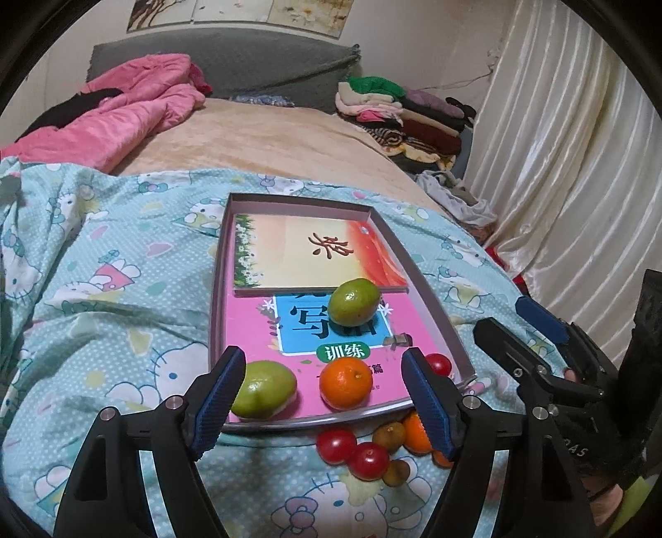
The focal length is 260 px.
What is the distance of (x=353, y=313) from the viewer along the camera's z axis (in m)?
0.224

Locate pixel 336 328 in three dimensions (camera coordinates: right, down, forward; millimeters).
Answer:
(10, 43, 243)

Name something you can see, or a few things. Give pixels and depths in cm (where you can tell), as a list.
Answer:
- tray (430,306): 27.3 cm
- quilt (103,314)

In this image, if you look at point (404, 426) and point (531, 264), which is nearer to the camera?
point (404, 426)

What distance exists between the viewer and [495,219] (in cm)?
124.3

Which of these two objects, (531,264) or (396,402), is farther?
(531,264)

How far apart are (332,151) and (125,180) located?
603 millimetres

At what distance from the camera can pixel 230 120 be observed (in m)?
0.819

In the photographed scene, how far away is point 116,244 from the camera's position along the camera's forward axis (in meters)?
0.228

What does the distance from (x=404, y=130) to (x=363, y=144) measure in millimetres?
765

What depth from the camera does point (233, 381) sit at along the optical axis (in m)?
0.097

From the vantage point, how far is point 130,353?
0.166 meters

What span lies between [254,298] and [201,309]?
0.178 feet

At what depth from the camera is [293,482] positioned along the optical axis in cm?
13.8

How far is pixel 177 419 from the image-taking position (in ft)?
0.208

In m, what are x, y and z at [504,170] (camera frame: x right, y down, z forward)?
(1.181, -0.749, 1.266)

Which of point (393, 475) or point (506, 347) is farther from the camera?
point (393, 475)

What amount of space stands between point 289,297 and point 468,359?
0.190 m
